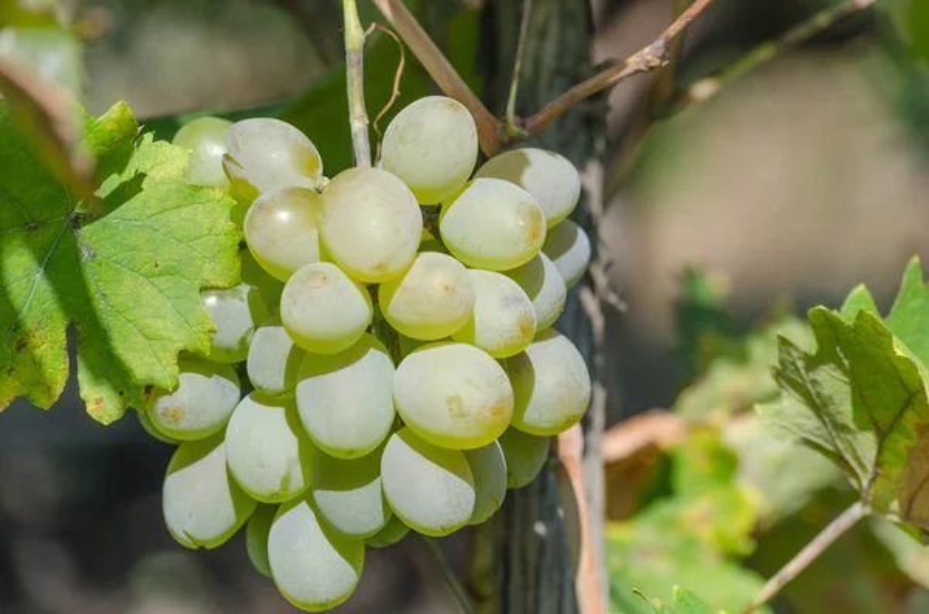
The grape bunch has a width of 10.8 cm.
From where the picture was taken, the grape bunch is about 33.7 cm away.
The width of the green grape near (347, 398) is 2.1 cm.
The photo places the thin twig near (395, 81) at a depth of 39.1 cm.
